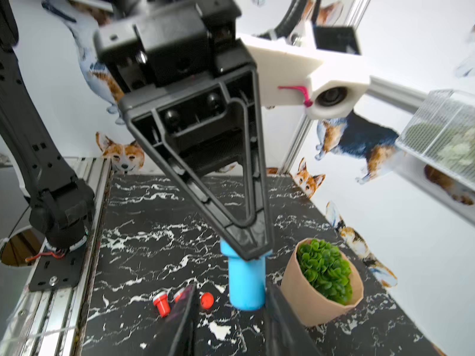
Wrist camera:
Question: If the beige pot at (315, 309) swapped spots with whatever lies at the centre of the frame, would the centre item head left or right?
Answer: right

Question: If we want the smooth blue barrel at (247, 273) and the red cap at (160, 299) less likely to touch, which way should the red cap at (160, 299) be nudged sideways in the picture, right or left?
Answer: left

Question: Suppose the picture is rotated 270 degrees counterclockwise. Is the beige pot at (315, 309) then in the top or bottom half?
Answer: bottom

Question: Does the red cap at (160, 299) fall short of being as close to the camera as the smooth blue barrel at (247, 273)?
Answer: yes

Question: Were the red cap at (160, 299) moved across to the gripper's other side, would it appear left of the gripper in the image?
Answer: no

